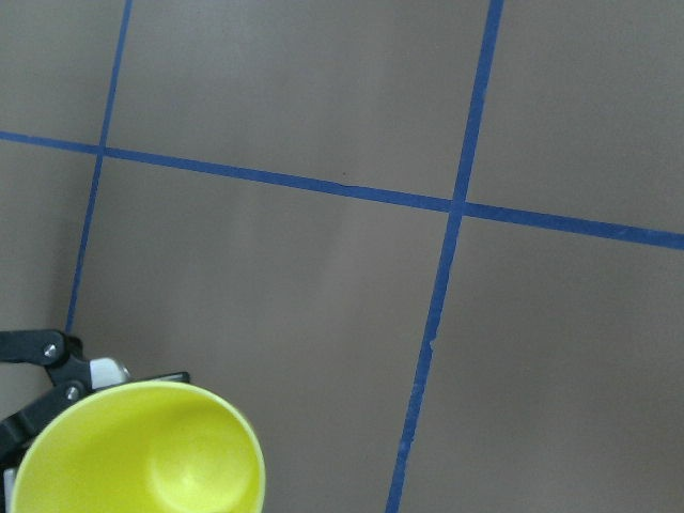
How far does the spot at pixel (424, 397) lie from the point of view of this shot? No need to be exact. Write numbers in words. thirty-seven centimetres
The spot at pixel (15, 310) is how far from the camera? No need to be exact. Write numbers in words. sixty centimetres
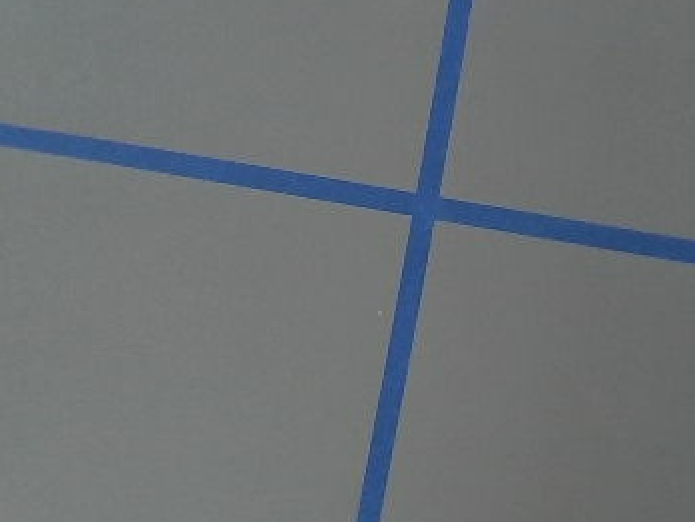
How far does the spot at pixel (435, 343) lie from the point of view of this shot? No need to be exact. Write numbers in words. forty centimetres
The spot at pixel (530, 34) is how far from the camera? No need to be exact. Write numbers in words. forty-one centimetres
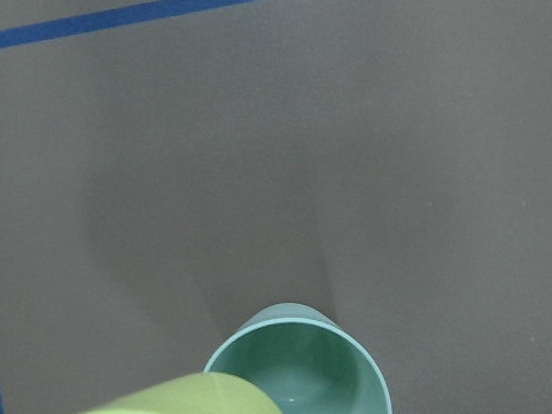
How far does the spot at pixel (192, 181) lie from the point of view of this shot? No need to be exact. Write numbers in words. twenty-nine centimetres
The spot at pixel (38, 369) is how far from the camera? No need to be exact. Write numbers in words. twenty-nine centimetres
